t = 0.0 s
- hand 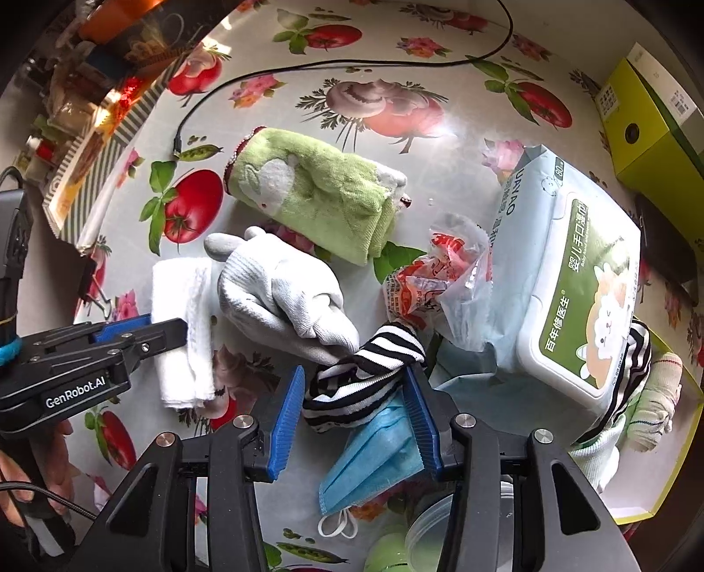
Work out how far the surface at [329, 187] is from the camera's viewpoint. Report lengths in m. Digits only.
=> 0.135
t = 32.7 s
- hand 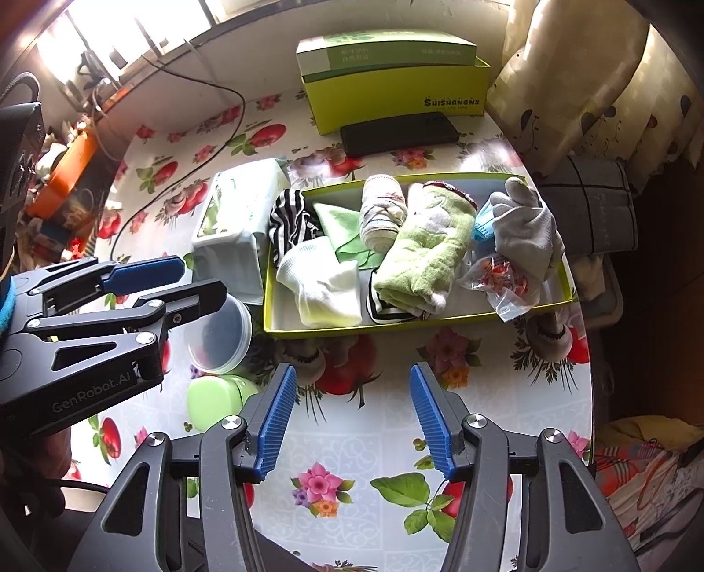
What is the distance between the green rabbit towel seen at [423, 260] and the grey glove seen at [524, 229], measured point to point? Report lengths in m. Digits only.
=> 0.096
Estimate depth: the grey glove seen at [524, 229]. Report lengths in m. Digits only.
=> 0.187
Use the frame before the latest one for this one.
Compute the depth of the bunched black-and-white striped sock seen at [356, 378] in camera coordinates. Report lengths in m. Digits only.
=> 0.117
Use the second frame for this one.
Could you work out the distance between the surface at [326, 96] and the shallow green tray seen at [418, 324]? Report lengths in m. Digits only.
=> 0.324
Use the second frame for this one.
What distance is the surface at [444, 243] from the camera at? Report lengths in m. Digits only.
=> 0.198
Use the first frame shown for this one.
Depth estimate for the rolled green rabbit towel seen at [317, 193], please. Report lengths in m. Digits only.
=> 0.143
